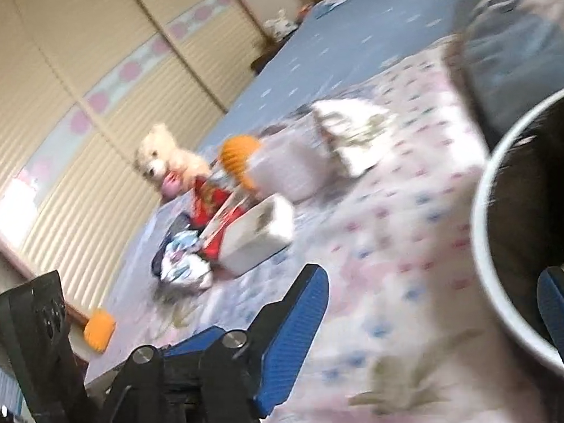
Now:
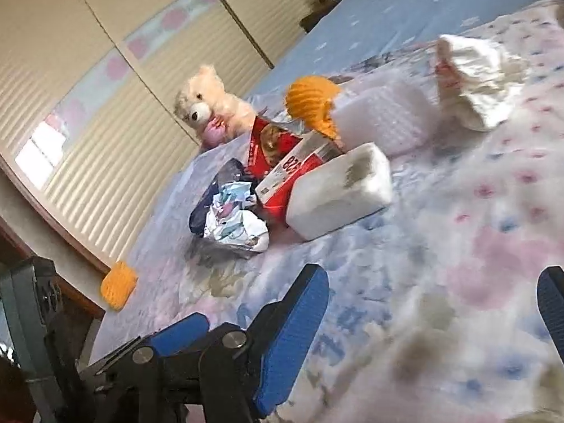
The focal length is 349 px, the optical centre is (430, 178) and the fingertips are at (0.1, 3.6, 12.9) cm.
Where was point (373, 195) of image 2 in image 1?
[276, 236]
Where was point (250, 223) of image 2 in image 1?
[195, 265]
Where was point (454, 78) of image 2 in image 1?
[330, 136]
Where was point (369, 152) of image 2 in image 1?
[273, 202]
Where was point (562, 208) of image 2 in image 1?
[401, 236]
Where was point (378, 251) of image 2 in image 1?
[281, 280]
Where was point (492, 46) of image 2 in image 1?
[364, 102]
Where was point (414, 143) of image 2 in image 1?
[311, 190]
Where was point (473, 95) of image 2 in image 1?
[346, 148]
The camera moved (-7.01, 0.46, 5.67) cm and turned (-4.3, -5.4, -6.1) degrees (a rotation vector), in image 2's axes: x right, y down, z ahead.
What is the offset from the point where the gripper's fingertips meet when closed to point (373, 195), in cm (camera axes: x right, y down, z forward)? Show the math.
Match in image 1: (276, 236)
Lens distortion: too large to triangulate
Depth by eye ~ 23.5 cm
Right of the camera = (x - centre x) * depth / focal length = (373 - 430) * 23.5 / 349 = -3.8 cm
Down from the camera = (y - centre y) * depth / focal length = (195 - 178) * 23.5 / 349 = 1.1 cm
From the fingertips = (right, down, depth) - fingertips = (-3.8, 1.1, 23.5) - (0.1, 3.6, 12.9) = (-3.9, -2.5, 10.6) cm
If I closed now, would that point be between the fingertips? no
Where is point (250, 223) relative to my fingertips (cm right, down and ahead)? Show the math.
Match in image 1: (195, 265)
Lens distortion: too large to triangulate
Depth by eye ~ 26.4 cm
Right of the camera ~ -15.2 cm
Down from the camera ~ 3.8 cm
From the fingertips = (right, down, depth) - fingertips = (-15.2, 3.8, 26.4) - (0.1, 3.6, 12.9) = (-15.3, 0.2, 13.5) cm
If I closed now, would that point be between the fingertips? no
